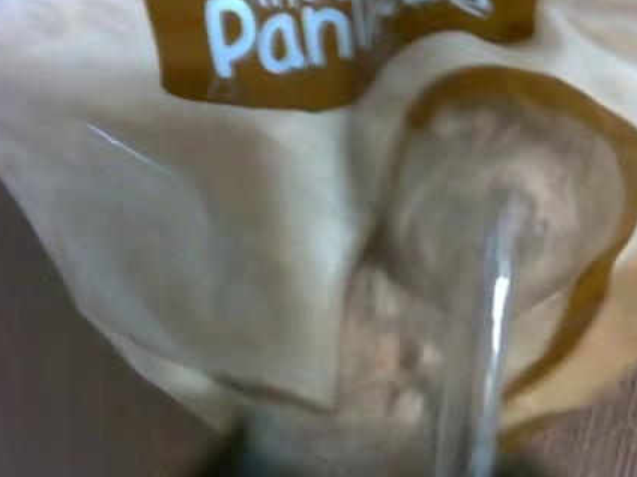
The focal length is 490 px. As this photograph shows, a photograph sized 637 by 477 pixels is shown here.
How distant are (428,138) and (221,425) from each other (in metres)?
0.092

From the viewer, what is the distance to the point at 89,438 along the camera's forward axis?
0.500 feet

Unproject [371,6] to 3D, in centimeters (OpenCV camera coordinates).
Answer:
(1.1, -4.7, 9.9)

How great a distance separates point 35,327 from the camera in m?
0.150

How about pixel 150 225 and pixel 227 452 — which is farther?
pixel 150 225

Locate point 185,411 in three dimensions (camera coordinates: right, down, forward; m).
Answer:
(-0.037, 0.048, 0.140)

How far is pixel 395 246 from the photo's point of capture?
99 millimetres

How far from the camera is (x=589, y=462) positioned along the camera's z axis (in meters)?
0.108

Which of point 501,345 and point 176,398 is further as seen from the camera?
point 176,398

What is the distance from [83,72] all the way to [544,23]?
102 millimetres

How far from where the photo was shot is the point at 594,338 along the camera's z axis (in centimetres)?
9.6

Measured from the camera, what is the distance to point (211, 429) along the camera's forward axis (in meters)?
0.139

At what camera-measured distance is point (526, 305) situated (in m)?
0.093

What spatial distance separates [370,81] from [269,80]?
0.023 metres

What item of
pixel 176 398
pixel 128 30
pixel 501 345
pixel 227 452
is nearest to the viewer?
pixel 227 452

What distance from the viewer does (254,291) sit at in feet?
0.374

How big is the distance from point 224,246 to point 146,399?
0.191 feet
